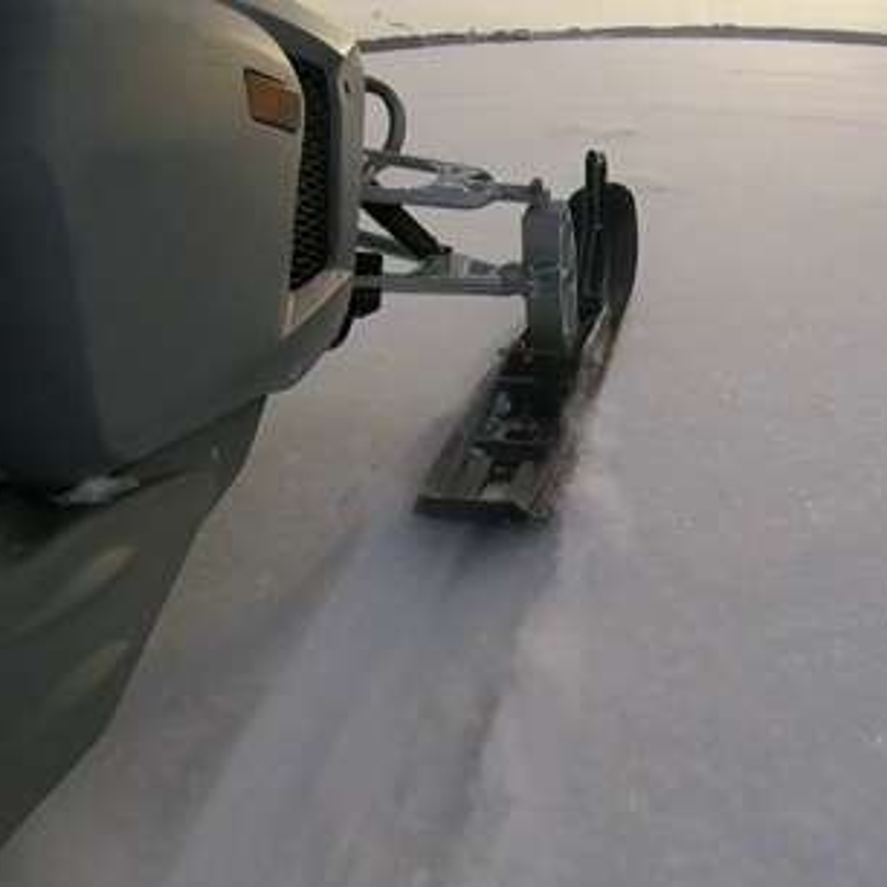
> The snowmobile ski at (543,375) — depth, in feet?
6.9 ft.
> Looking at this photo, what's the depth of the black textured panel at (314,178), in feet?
5.2 ft.
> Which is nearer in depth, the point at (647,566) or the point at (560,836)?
The point at (560,836).
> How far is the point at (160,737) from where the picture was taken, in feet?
4.9 ft.
